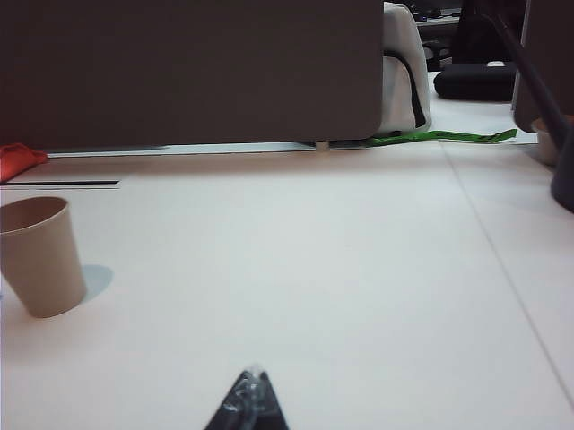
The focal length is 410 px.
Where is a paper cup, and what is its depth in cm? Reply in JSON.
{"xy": [39, 255], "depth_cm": 34.2}
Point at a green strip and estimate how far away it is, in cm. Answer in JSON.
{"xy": [439, 136], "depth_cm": 70.9}
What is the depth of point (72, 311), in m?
0.376
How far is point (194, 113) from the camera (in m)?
0.703
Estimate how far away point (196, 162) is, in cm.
71.3
